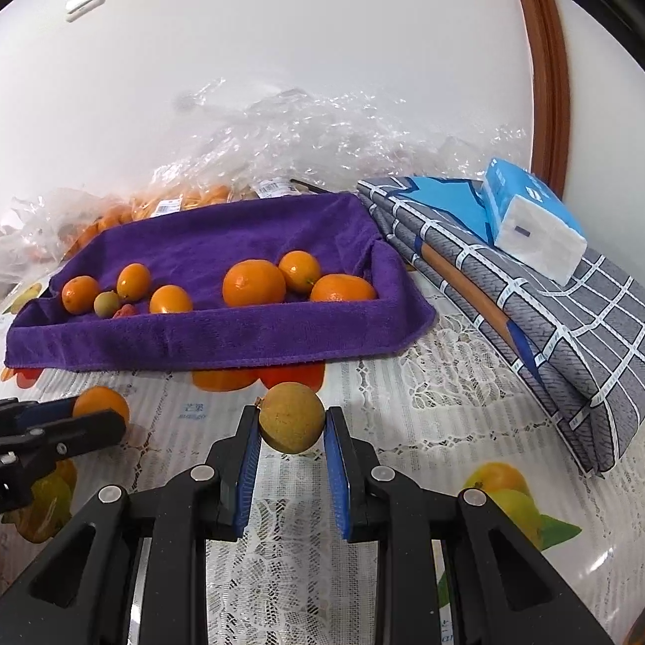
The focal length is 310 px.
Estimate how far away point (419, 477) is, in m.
0.122
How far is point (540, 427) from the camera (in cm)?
12.4
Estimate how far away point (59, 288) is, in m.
0.248
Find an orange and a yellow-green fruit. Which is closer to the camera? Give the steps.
Orange: pixel (252, 281), depth ≈ 19.1 cm
Yellow-green fruit: pixel (290, 411), depth ≈ 10.7 cm
Depths: 10.7 < 19.1
Closer to the camera: yellow-green fruit
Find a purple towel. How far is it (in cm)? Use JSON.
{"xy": [188, 249], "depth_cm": 31.5}
